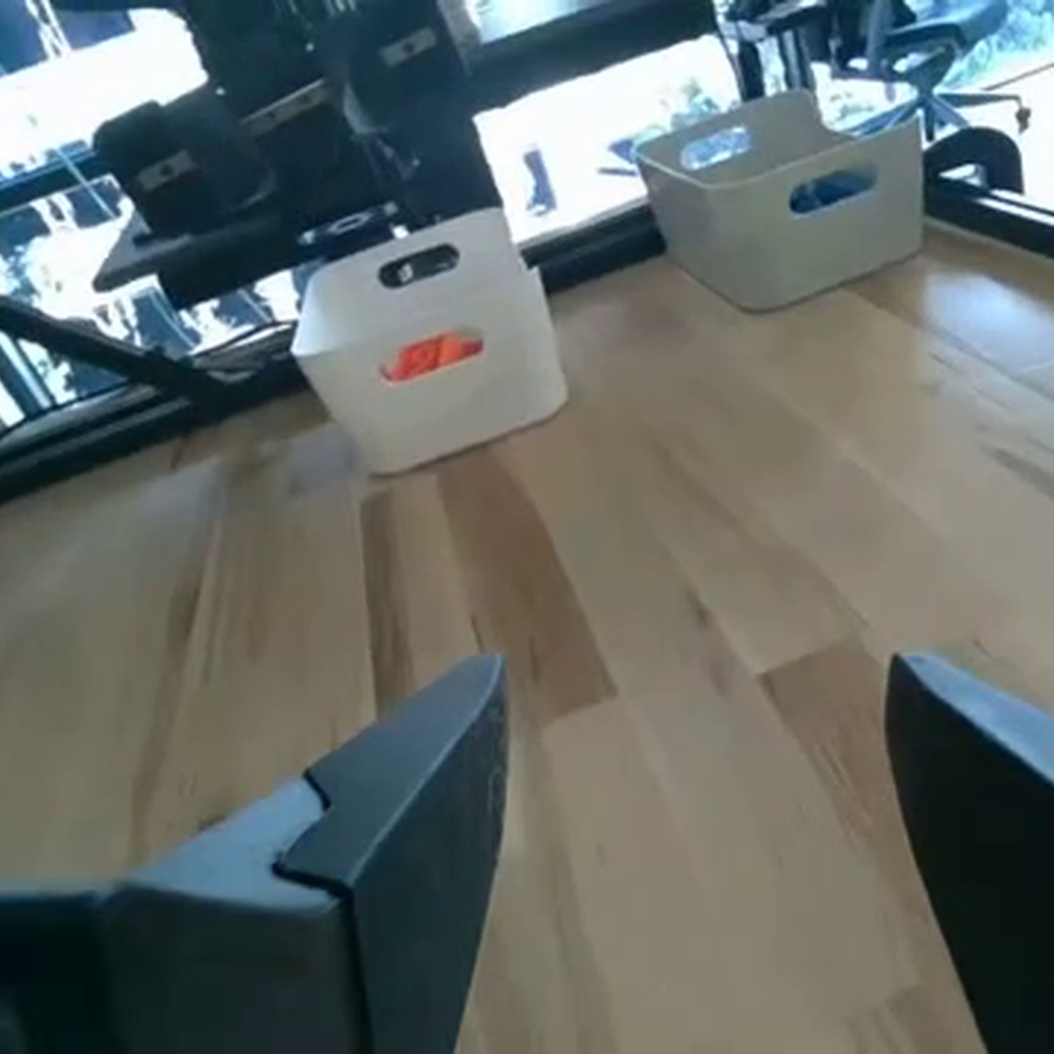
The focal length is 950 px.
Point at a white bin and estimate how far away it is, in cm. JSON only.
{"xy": [414, 420], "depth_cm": 51.3}
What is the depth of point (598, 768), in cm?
30.7
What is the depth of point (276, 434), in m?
0.63
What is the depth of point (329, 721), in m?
0.36
